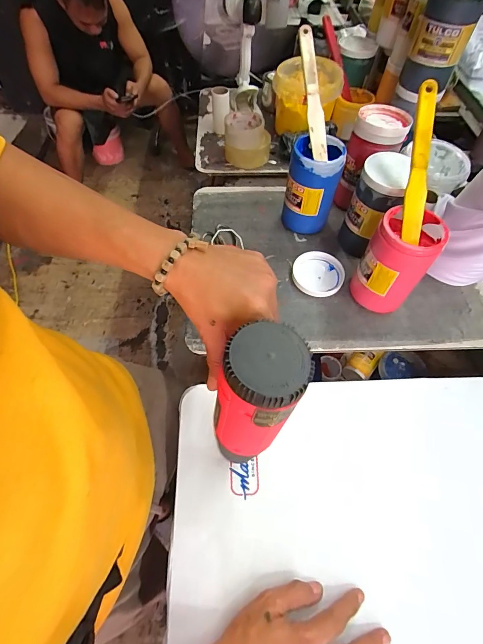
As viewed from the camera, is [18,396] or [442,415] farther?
[442,415]

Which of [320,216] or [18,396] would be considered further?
[320,216]

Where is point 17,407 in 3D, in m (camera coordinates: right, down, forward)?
(-0.153, 0.057, 0.238)

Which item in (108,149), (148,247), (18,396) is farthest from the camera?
(108,149)

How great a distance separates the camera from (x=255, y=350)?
0.877 ft

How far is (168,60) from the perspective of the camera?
1872 mm

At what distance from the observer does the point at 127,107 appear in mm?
1344

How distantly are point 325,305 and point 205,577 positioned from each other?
41.9cm

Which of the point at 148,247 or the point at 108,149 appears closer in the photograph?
the point at 148,247

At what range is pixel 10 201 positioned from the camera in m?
0.307

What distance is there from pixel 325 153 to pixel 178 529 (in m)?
0.626

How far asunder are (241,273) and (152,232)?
0.309 ft

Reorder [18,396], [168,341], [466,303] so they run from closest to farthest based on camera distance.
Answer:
[18,396] → [466,303] → [168,341]

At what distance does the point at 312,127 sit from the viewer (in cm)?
57.2

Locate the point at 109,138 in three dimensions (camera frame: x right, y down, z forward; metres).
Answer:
(-0.743, -1.040, 1.805)

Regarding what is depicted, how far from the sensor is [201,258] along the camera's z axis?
12.22 inches

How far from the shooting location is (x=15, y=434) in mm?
236

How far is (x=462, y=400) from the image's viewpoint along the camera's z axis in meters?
0.537

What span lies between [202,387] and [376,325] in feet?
1.030

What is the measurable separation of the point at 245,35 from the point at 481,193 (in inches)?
26.25

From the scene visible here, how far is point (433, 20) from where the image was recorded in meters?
0.558

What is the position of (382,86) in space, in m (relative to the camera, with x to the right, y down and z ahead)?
(0.350, -0.588, 0.784)

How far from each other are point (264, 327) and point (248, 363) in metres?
0.037
